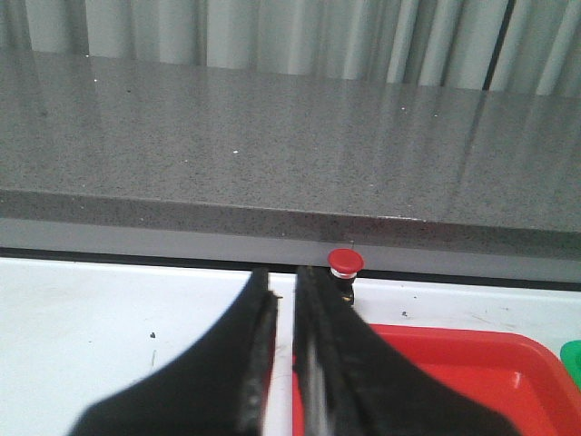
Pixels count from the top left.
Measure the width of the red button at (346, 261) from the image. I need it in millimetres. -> 38 millimetres.
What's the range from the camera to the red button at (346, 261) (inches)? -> 19.1 inches.
